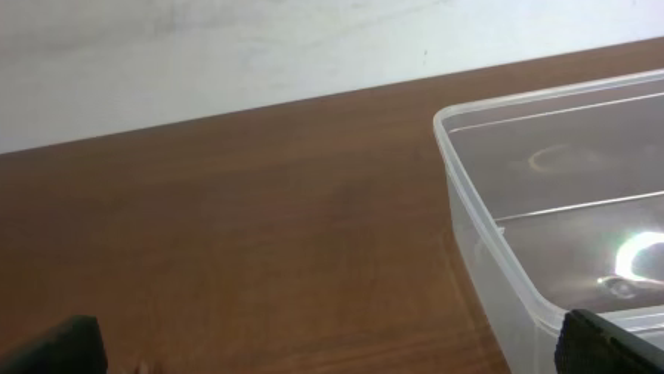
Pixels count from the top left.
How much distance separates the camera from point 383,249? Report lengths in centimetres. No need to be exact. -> The depth is 36 cm.
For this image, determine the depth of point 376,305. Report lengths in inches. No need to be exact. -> Roughly 13 in from the viewpoint.
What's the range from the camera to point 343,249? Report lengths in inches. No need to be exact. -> Looks like 15 in.
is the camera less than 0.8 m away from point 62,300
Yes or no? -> yes
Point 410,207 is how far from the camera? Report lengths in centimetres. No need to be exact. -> About 40 cm from the camera.
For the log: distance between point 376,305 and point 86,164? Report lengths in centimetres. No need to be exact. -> Best guess: 42 cm.
